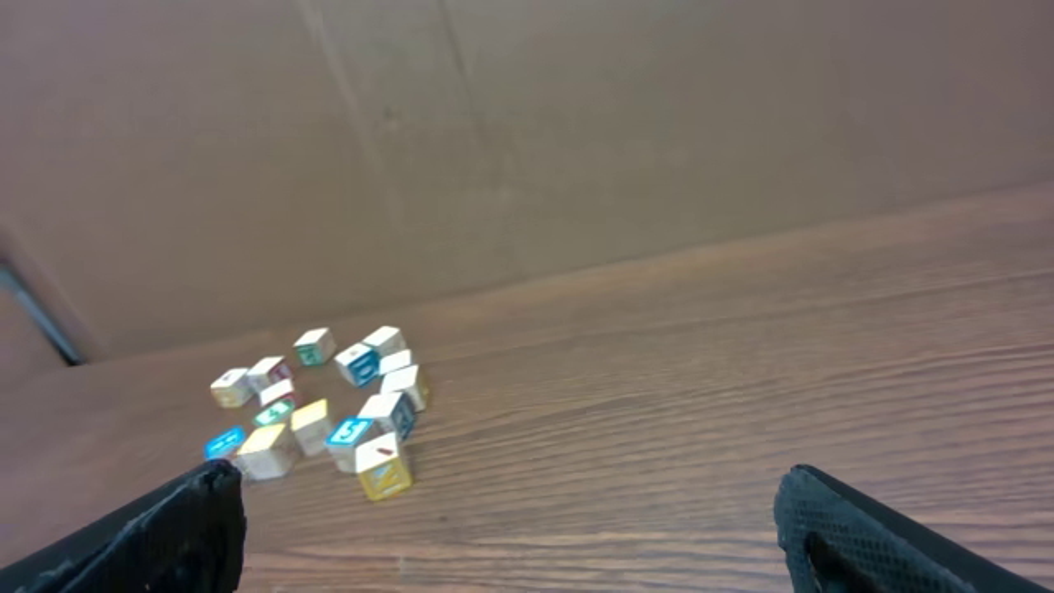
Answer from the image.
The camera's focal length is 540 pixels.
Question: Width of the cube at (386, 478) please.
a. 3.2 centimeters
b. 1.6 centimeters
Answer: a

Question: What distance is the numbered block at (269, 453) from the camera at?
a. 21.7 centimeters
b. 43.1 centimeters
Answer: b

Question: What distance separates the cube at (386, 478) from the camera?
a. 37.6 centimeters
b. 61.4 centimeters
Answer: a

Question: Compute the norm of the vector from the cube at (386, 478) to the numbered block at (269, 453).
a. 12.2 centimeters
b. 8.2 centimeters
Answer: a

